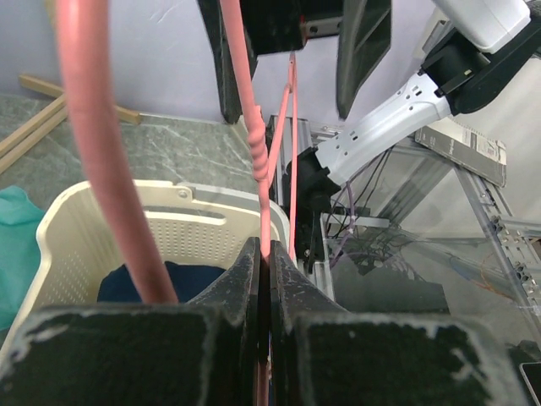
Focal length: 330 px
Query: Along the viewing direction, how far away is pixel <173, 206>? Answer in centimetres.
Result: 41.5 centimeters
Query: Guess how far pixel <341, 68> is from the lens. Answer in centimetres.
Result: 17.9 centimeters
Query: How far off is pixel <250, 255> from whoever took this picture? Answer in centimetres.
Result: 11.9 centimeters
Query: i need the depth for pixel <53, 118>
Answer in centimetres.
Result: 64.9 centimeters
Query: How far does pixel <517, 45> lie from the point of view of this shot? Answer in centimetres.
Result: 38.0 centimeters
Query: Camera-to-pixel <279, 166> range? Answer in centimetres.
Result: 71.4 centimeters
